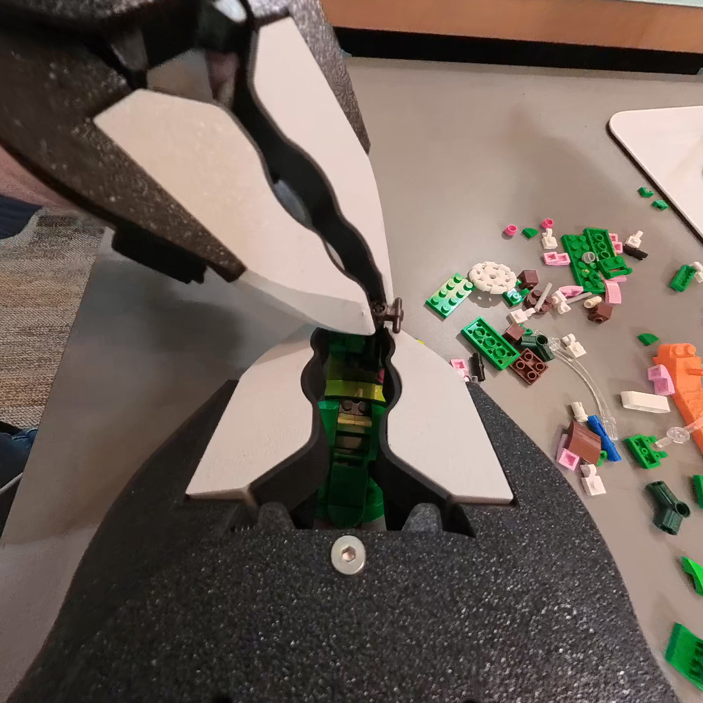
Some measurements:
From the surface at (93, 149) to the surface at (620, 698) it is twelve centimetres.
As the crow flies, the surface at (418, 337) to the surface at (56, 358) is one hundred fifteen centimetres.
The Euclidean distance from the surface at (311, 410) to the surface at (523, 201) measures twenty-four centimetres.
